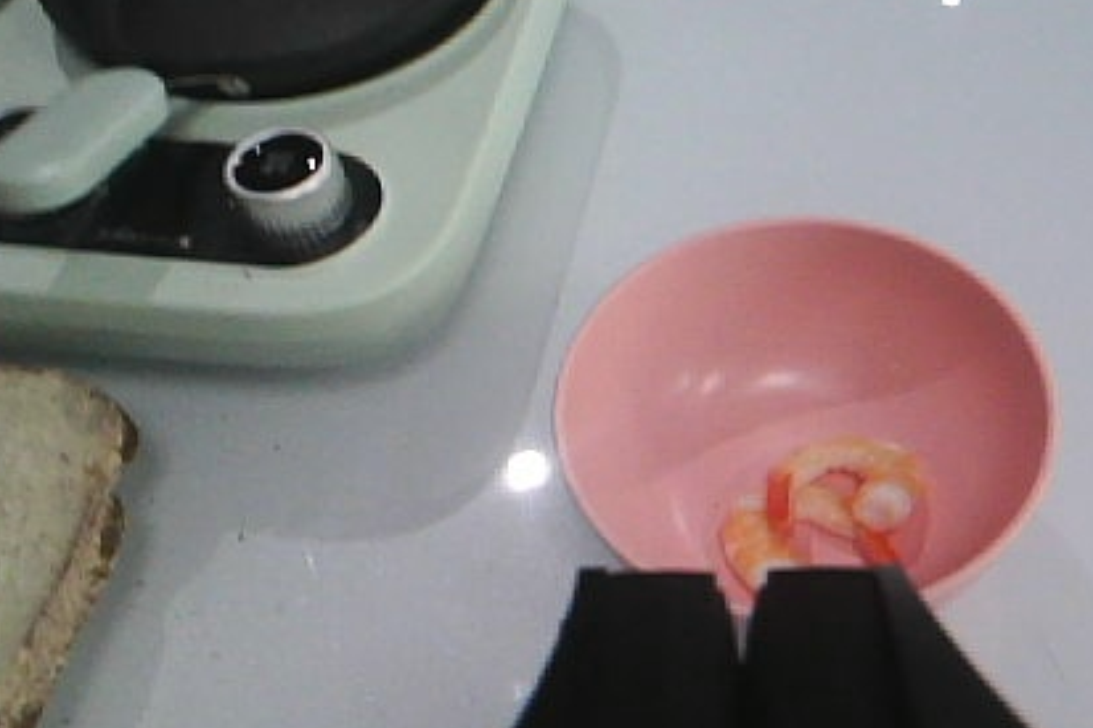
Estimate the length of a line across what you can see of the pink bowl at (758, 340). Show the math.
True span: about 13.3 cm
Edge pixels: (556, 426), (1053, 399)
Apparent span = sqrt((1053 - 556)^2 + (426 - 399)^2) = 498 px
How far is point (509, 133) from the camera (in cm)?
44.4
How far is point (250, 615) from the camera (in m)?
0.380
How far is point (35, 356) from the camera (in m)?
0.442
